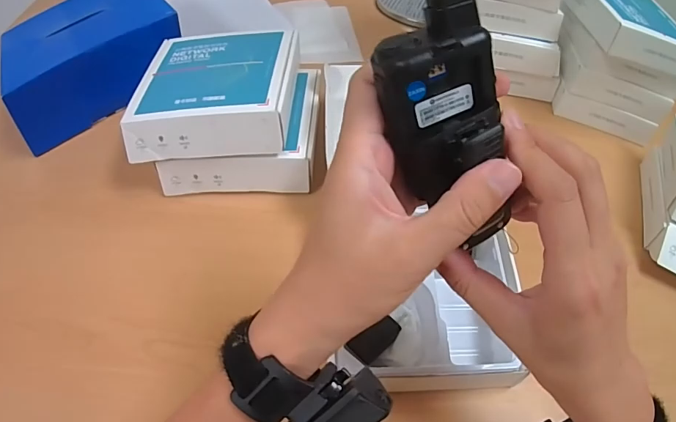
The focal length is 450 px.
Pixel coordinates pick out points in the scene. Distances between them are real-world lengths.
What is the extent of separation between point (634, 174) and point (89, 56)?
0.79 m

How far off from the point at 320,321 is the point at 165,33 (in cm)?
50.6

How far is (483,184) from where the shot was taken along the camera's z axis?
7.66 inches

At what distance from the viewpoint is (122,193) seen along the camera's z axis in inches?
20.27

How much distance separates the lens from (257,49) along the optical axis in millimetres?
499

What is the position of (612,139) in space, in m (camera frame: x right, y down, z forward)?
(0.431, -0.135, 0.621)

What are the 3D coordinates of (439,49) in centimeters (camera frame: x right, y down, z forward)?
(4.1, -7.0, 17.9)

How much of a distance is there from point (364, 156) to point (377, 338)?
0.750 feet

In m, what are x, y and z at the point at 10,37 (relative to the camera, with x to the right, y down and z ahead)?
(-0.535, -0.325, 0.568)

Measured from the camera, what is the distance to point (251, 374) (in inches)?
8.46

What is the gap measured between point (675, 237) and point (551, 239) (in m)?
0.40

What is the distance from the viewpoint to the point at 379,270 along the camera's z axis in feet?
0.65

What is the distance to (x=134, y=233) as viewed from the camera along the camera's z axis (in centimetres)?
47.2

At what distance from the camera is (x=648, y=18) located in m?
0.48

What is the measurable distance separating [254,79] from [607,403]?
1.422ft

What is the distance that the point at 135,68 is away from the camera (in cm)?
56.1

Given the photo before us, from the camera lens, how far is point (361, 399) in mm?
231

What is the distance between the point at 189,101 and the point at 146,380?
28.4 cm
